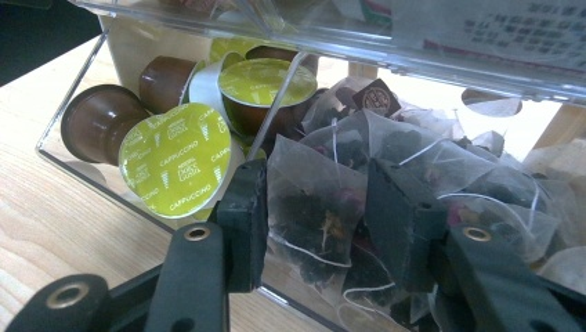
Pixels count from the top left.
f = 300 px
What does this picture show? A black gripper reaches toward a clear plastic drawer holding coffee pods and mesh tea bags, above a light wooden surface.
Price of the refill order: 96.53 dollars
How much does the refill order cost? The refill order costs 96.53 dollars.
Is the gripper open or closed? The gripper is open.
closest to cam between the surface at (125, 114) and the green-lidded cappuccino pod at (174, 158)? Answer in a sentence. The surface at (125, 114) and the green-lidded cappuccino pod at (174, 158) differ in depth, and the closer of them is the green-lidded cappuccino pod at (174, 158).
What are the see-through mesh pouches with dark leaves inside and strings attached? Tea bags
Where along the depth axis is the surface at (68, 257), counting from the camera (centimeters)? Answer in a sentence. Looking through the camera, the surface at (68, 257) is about 21.0 centimeters away.
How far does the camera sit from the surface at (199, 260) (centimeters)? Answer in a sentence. The surface at (199, 260) appears at a camera distance of 6.0 centimeters.
